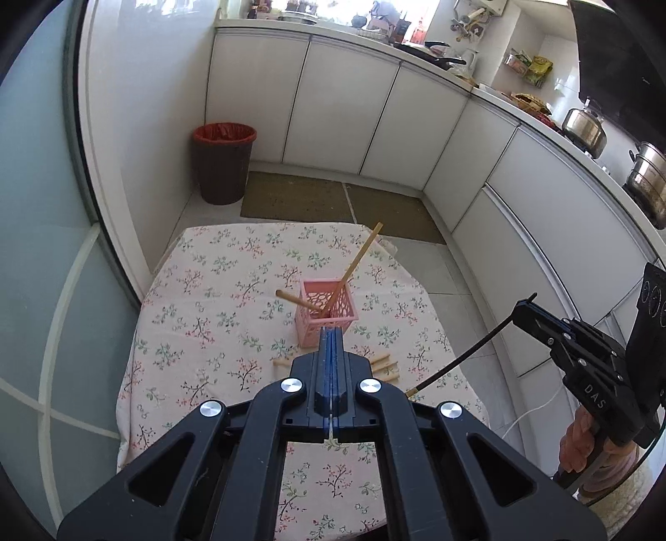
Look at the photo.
Q: I need to know if the pink lattice basket at [307, 323] is closer than 50 cm to the camera. Write 1 for yes and 0 for no.
A: 1
Q: For this image, determine the depth of the red liner at [223, 130].
A: 90.9 cm
Q: depth of the floral tablecloth at [208, 316]
A: 41.0 cm
Q: What is the depth value of the point at [316, 62]?
A: 78.8 cm
Q: What distance separates the point at [395, 275] from the camera?
A: 59.8 cm
Q: Which has the larger distance to the camera, the point at [164, 290] or the point at [187, 208]?
A: the point at [187, 208]
